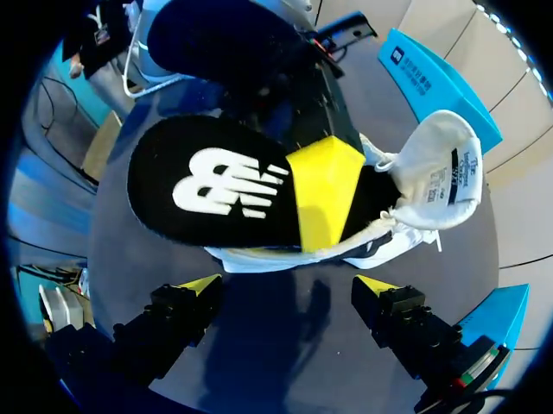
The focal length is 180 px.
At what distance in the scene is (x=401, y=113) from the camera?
29.8 cm

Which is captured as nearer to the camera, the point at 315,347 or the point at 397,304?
the point at 397,304

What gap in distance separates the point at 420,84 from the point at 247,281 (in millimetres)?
518

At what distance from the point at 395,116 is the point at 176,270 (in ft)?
1.498

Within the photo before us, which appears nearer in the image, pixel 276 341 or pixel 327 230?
pixel 327 230

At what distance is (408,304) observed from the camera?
0.063m

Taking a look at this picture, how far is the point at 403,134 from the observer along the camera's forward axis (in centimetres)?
27.7

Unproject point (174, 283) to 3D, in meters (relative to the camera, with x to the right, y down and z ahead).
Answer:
(-0.135, 0.084, 0.171)

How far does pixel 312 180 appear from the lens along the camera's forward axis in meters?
0.065

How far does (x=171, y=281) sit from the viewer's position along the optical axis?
17.1cm

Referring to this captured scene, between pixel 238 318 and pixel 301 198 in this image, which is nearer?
pixel 301 198

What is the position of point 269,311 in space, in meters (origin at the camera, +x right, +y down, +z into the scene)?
(-0.022, 0.109, 0.178)

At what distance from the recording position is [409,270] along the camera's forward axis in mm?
207

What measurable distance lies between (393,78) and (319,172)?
54.1 cm

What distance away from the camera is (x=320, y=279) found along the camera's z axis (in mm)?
193

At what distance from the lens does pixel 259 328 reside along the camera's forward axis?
0.561 feet

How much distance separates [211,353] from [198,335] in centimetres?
15.5
